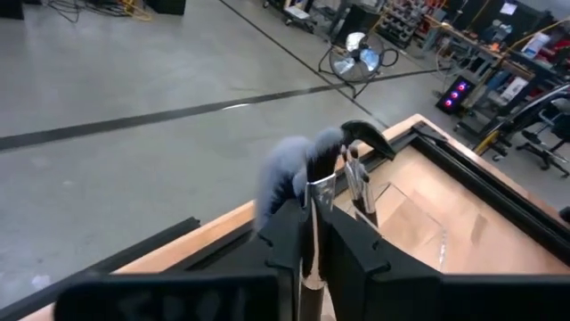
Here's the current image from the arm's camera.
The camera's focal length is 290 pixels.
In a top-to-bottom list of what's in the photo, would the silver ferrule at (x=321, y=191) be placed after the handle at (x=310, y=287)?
no
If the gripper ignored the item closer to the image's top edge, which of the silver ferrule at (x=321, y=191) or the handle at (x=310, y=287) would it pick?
the handle
